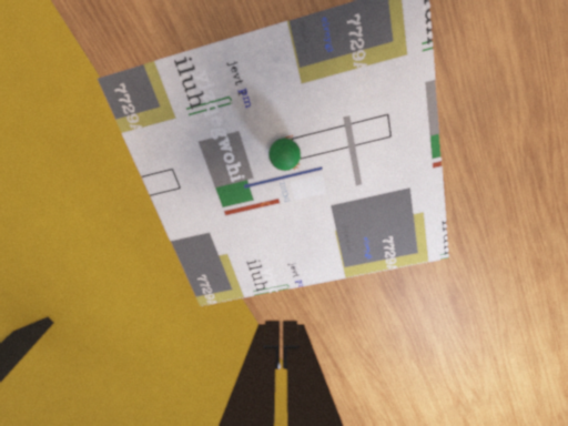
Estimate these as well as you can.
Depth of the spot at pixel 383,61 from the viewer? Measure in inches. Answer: 15.3
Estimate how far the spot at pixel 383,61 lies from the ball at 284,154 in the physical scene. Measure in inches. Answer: 6.0
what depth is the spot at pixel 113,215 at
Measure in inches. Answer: 49.2
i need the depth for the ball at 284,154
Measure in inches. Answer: 15.6
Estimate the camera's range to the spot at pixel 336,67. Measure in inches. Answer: 15.4
